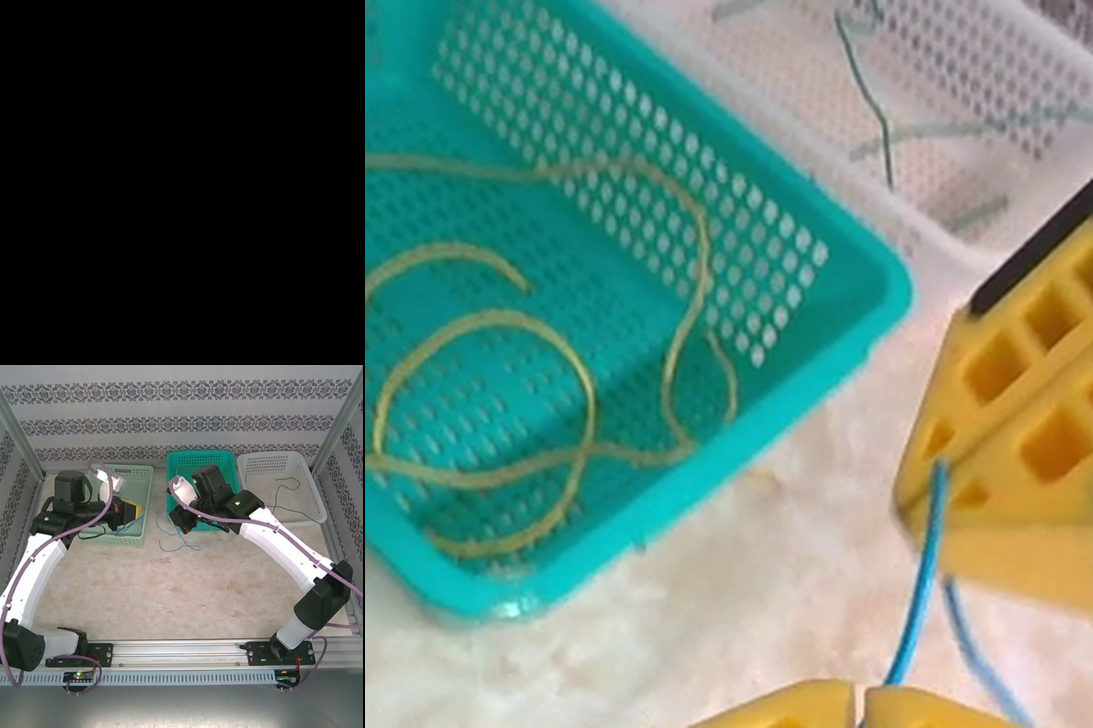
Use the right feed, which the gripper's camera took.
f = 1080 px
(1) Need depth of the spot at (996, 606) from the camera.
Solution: 51.3 centimeters or so.
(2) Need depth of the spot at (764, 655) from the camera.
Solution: 46.5 centimeters or so.
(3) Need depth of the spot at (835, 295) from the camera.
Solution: 50.1 centimeters or so.
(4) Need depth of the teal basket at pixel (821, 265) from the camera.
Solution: 50.3 centimeters or so.
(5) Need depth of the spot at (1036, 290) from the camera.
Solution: 16.5 centimeters or so.
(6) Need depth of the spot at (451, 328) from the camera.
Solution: 51.4 centimeters or so.
